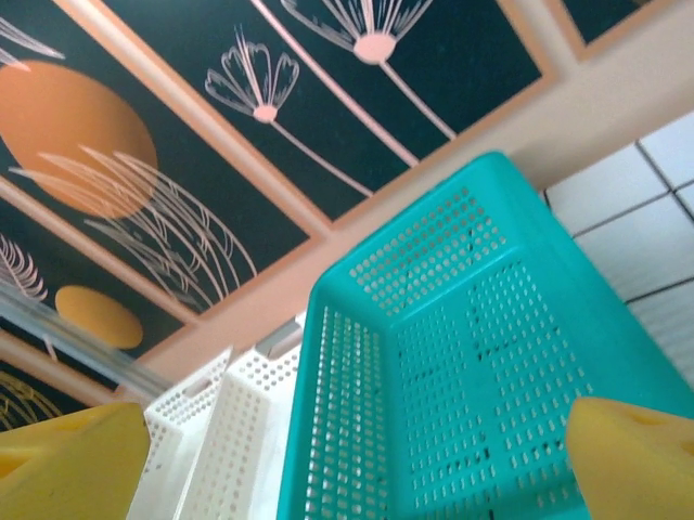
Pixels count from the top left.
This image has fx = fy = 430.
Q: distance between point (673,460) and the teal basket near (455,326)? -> 39.4 cm
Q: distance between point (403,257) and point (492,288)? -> 10.2 cm
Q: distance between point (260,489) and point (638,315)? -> 43.9 cm
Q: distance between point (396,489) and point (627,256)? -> 28.2 cm
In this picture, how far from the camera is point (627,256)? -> 36.2 cm
